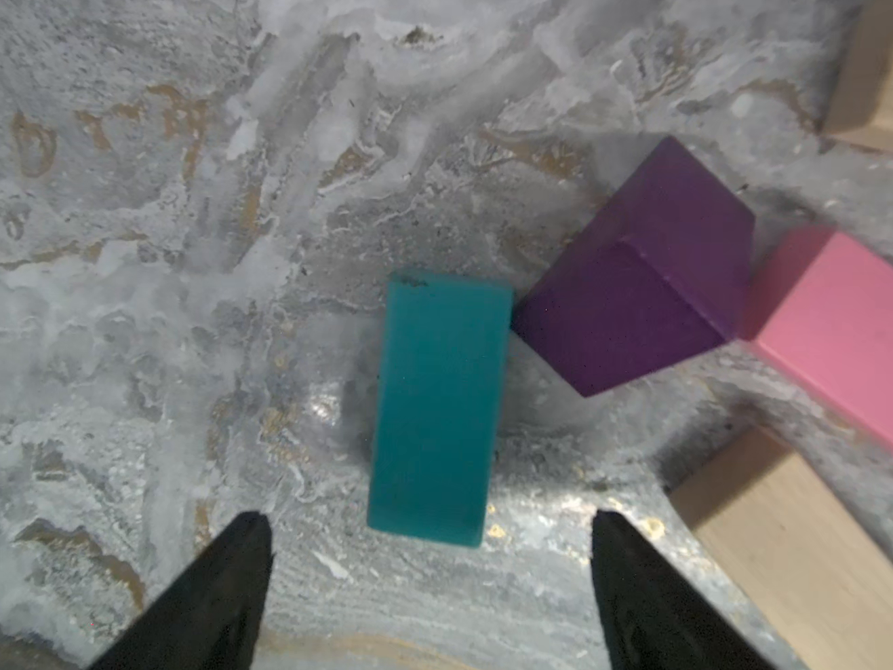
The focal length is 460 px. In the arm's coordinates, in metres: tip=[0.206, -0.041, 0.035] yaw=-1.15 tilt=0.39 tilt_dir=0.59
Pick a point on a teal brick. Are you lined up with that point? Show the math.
Teal brick: pixel (433, 403)
Going straight down, the gripper lands at: (435, 499)
Offset right in the image ≈ 0.000 m
Offset up in the image ≈ 0.023 m
Image right, in the arm's axes = (cos(yaw), sin(yaw)) = (cos(-1.15), sin(-1.15)) = (0.408, -0.913)
Image up, in the arm's axes = (-sin(yaw), cos(yaw)) = (0.913, 0.408)
Move = offset right · image right + offset up · image up = 0.000 · (0.408, -0.913) + 0.023 · (0.913, 0.408) = (0.021, 0.009) m
Goal = tip + move = (0.206, -0.041) + (0.021, 0.009) = (0.227, -0.032) m
Distance to move = √(0.021² + 0.009²) = 0.023 m
Lined up (within 0.02 m)? 0.023 ≥ 0.02, so no
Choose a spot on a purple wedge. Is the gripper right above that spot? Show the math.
Purple wedge: pixel (636, 277)
Going straight down, the gripper lands at: (435, 499)
Offset right in the image ≈ 0.042 m
Offset up in the image ≈ 0.051 m
Image right, in the arm's axes = (cos(yaw), sin(yaw)) = (cos(-1.15), sin(-1.15)) = (0.408, -0.913)
Image up, in the arm's axes = (-sin(yaw), cos(yaw)) = (0.913, 0.408)
Move = offset right · image right + offset up · image up = 0.042 · (0.408, -0.913) + 0.051 · (0.913, 0.408) = (0.064, -0.018) m
Goal = tip + move = (0.206, -0.041) + (0.064, -0.018) = (0.270, -0.059) m
Distance to move = √(0.064² + (-0.018)²) = 0.066 m
Lined up (within 0.02 m)? 0.066 ≥ 0.02, so no
